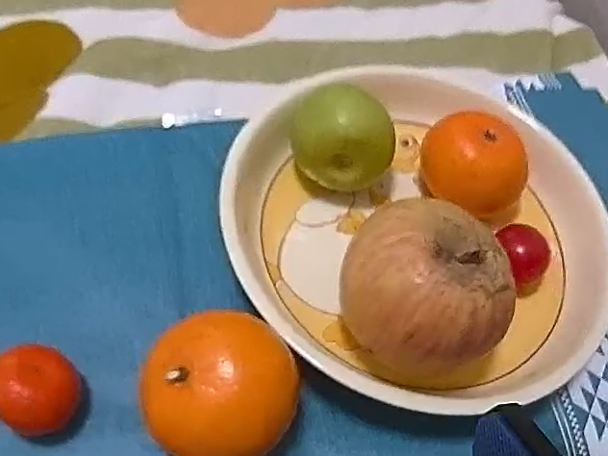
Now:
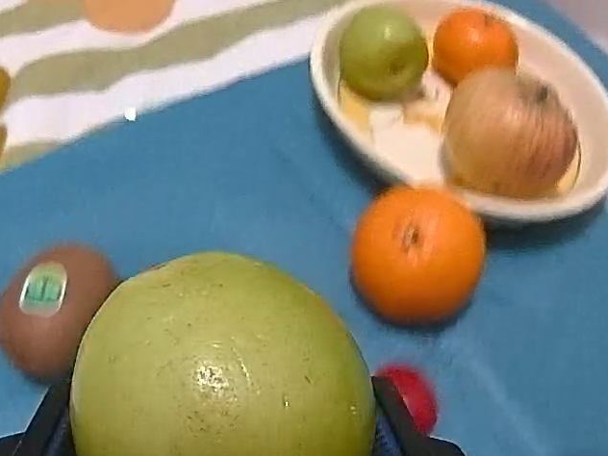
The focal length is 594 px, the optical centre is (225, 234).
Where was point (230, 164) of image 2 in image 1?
[124, 214]
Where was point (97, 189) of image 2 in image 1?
out of view
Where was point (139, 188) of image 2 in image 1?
[30, 209]
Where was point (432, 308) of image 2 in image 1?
out of view
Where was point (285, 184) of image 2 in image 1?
[162, 254]
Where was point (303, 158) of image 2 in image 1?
[199, 232]
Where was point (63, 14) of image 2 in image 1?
out of view
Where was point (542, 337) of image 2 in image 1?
out of view
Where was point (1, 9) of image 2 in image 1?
out of view
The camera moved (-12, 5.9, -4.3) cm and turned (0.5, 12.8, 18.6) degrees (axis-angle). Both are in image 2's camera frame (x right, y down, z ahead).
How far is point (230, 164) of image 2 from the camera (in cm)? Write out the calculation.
In image 1: (124, 214)
Lens distortion: small
Without the rotation = (124, 214) rotated by (-0.5, -12.8, -18.6) degrees = (-18, 276)
Disparity in x = -18 - 230 = -248 px
Pixels from centre = -18 - 225 = -243 px
Depth = (focal length * move right - pixels from centre * move ahead) / disparity = (594 * (-12) - (-243) * (-4.3)) / (-248) = (-7128 - 1044.9) / (-248) = -8172.9 / (-248) = 33.0 cm
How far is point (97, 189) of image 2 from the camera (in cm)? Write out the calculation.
In image 1: out of view, so can't triangulate
Depth ~ 31.6 cm
